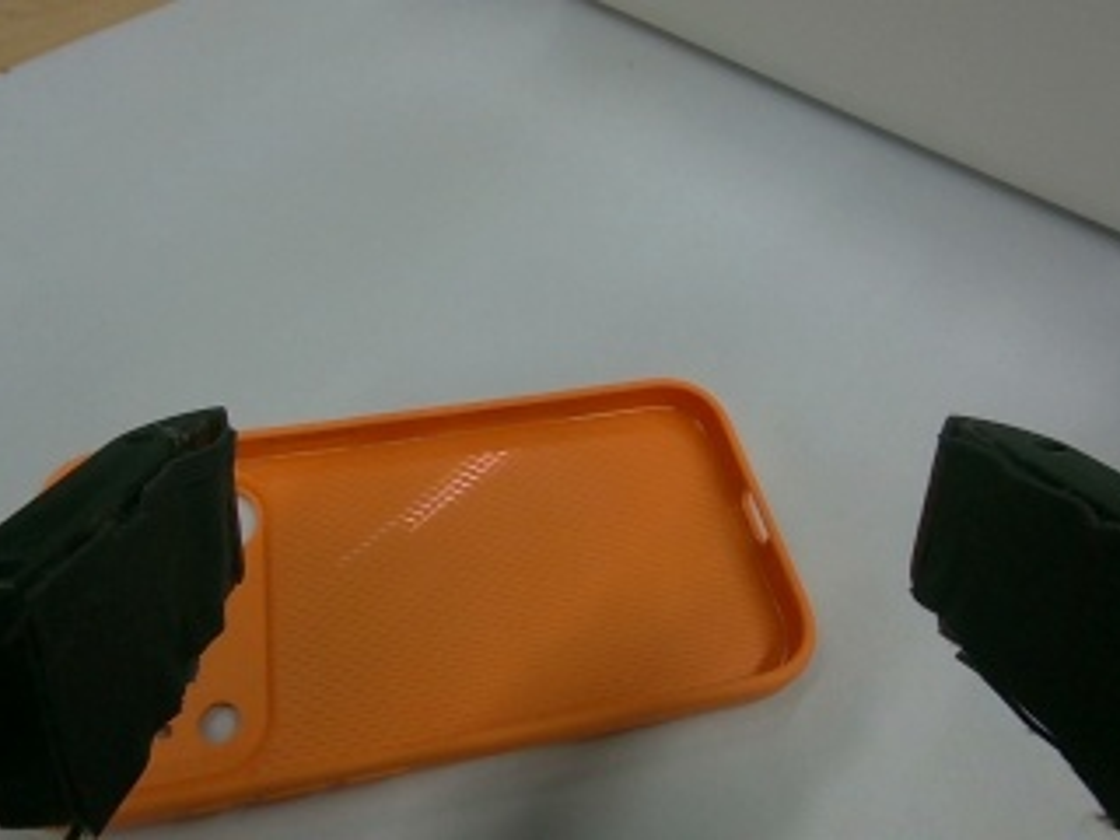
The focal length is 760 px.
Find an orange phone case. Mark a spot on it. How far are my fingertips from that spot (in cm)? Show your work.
Where the fingertips would meet: pixel (576, 465), depth ≈ 11.2 cm
Orange phone case: pixel (519, 586), depth ≈ 16.1 cm
Forward = object depth - fingertip depth = 16.1 - 11.2 = 4.9 cm
Right of the fingertips ≈ -0.7 cm
Down from the fingertips ≈ 2.9 cm
Total distance = √(forward² + right² + down²) = √(4.9² + (-0.7)² + 2.9²) = 5.7 cm
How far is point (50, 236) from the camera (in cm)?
21.9
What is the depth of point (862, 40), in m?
0.236
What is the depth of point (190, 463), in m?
0.080
